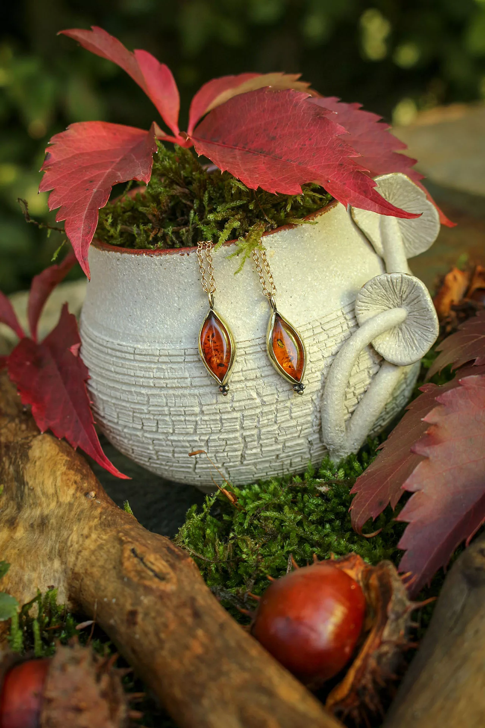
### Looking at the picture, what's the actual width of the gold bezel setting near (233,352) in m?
roughly 0.010 meters

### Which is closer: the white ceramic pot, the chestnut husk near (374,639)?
the chestnut husk

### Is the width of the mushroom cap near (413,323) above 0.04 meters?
no

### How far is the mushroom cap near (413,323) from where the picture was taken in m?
roughly 0.294 meters

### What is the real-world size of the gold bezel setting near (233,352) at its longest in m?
roughly 0.026 meters

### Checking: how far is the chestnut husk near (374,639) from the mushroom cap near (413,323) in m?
roughly 0.099 meters

